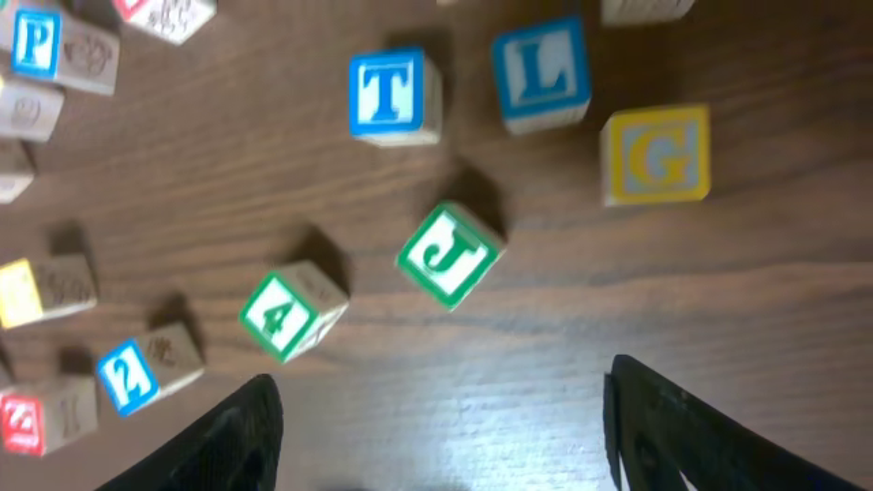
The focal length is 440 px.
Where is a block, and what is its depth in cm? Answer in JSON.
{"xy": [538, 53], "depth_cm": 15.3}
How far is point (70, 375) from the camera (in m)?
0.26
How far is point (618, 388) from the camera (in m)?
0.09
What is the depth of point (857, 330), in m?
0.16
